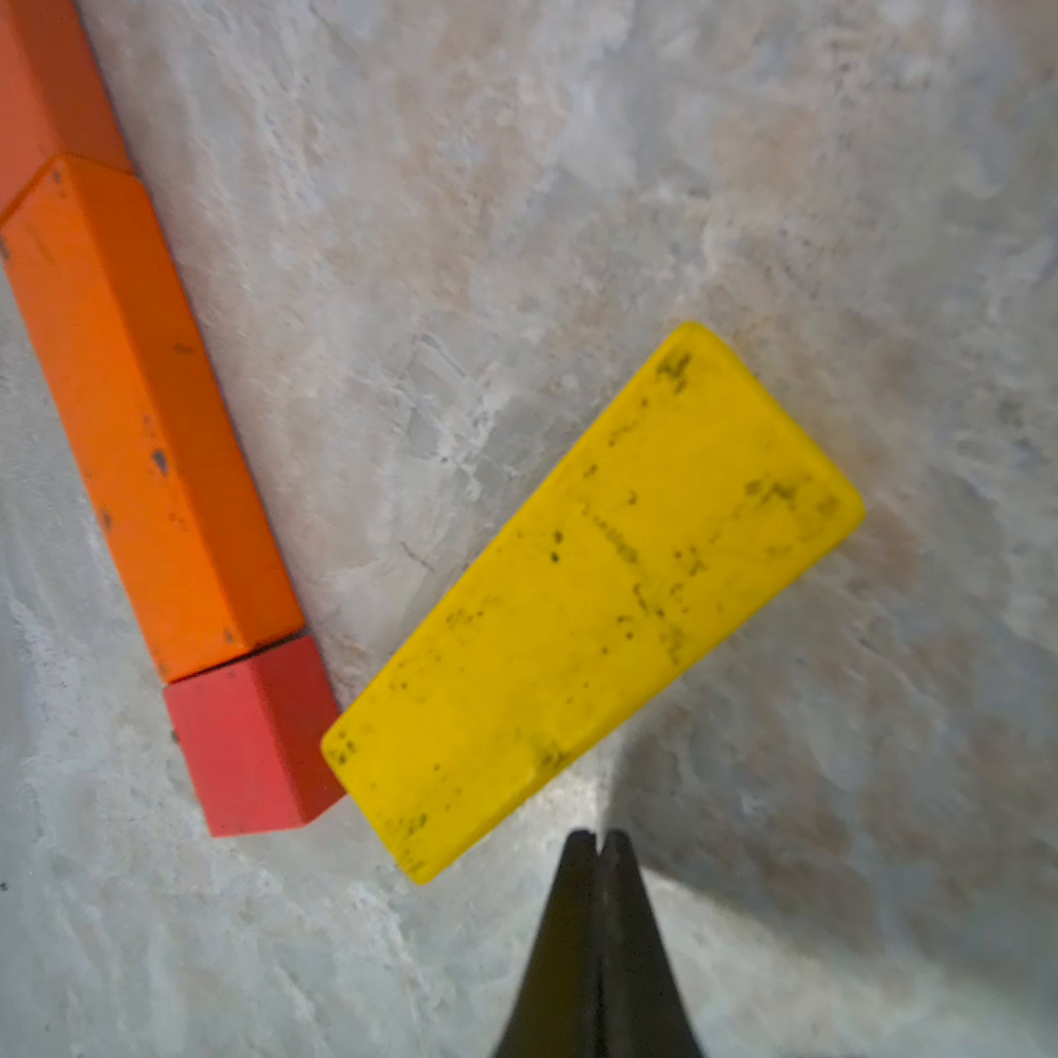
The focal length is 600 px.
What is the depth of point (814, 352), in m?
0.08
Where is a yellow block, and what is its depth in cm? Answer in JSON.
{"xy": [590, 600], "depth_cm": 8.0}
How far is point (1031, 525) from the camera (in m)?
0.07
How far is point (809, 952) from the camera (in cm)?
9.3
